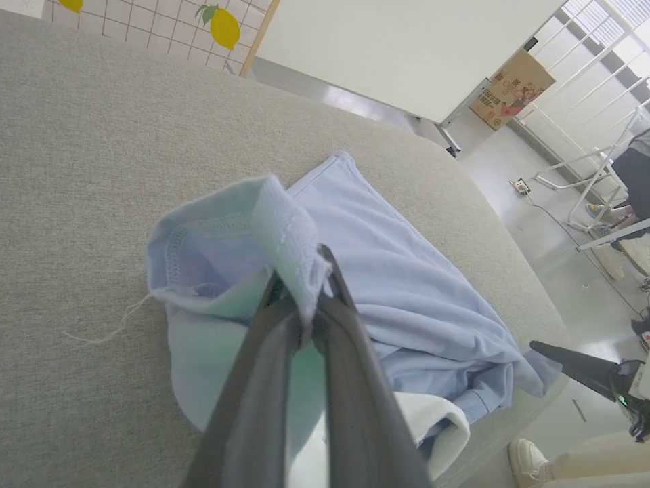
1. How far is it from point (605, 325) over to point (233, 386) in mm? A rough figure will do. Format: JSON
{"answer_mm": 2158}
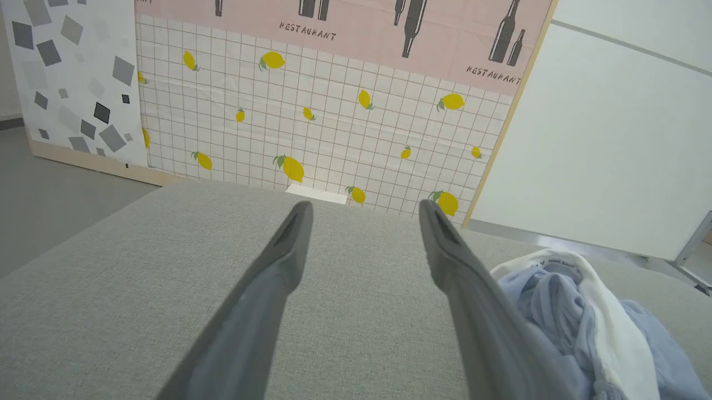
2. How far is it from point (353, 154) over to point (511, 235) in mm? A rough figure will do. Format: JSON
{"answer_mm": 869}
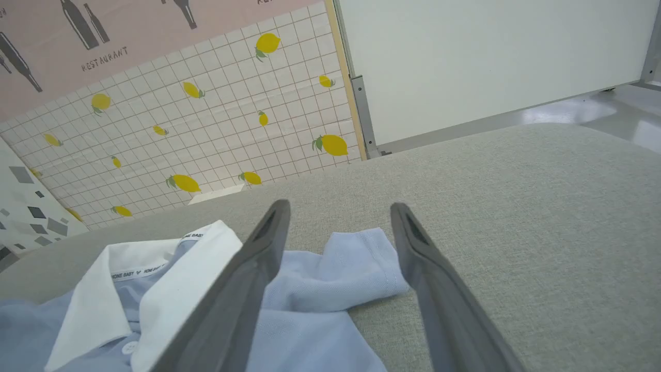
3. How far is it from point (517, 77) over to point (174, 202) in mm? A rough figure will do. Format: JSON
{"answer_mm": 1450}
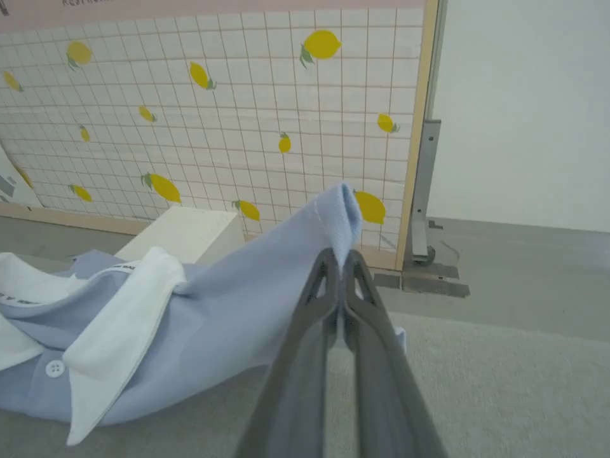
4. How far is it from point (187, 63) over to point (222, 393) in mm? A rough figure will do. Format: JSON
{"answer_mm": 696}
